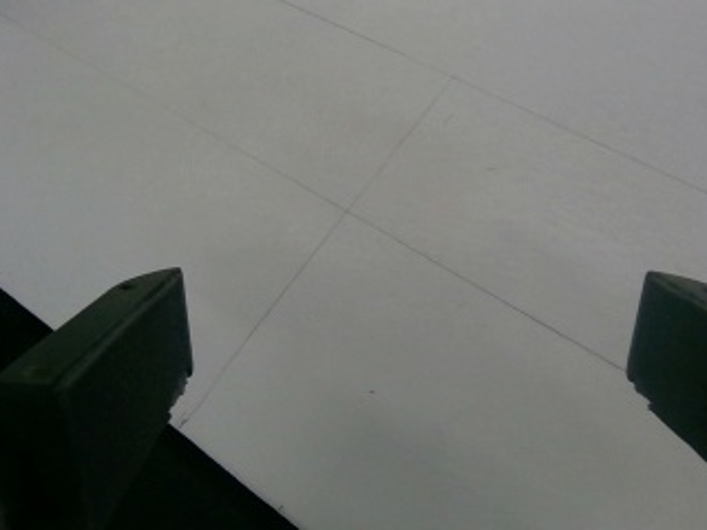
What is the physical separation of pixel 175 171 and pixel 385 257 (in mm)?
106

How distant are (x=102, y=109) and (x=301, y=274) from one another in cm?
13.9

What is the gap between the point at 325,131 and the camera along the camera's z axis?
227 millimetres

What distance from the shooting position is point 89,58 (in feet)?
0.838

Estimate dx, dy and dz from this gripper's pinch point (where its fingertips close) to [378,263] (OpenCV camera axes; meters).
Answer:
(-0.001, -0.007, 0.085)

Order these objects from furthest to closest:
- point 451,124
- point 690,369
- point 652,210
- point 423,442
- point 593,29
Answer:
point 593,29 > point 451,124 > point 652,210 > point 423,442 > point 690,369

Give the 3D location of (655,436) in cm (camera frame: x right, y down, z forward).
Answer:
(10.5, 6.0, 16.3)

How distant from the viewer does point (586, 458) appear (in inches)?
6.38

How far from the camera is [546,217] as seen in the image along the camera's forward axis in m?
0.201

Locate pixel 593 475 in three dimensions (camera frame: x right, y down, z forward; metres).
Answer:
(0.081, 0.071, 0.160)

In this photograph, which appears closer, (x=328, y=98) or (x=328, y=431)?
(x=328, y=431)

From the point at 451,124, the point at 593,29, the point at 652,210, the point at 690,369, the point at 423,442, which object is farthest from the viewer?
the point at 593,29

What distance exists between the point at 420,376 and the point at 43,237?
0.173m

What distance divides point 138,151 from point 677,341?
0.225m

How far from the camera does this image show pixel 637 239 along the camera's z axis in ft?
0.639

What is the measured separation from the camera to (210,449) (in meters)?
0.171

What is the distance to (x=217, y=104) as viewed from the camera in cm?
23.7

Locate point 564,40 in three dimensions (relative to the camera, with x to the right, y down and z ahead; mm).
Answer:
(108, -115, 242)

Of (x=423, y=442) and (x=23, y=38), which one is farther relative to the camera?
(x=23, y=38)

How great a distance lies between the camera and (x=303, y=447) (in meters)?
0.169

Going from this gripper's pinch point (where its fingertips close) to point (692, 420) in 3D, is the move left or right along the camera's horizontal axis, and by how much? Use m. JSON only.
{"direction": "right", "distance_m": 0.047}

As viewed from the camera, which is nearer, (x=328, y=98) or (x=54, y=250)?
(x=54, y=250)

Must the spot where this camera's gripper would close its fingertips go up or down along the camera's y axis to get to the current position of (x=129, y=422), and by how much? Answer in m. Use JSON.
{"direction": "down", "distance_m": 0.018}

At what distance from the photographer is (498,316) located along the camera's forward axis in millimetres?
185

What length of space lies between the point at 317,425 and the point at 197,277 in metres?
0.078

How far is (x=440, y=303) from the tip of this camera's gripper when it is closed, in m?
0.080

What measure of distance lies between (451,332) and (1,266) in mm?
191
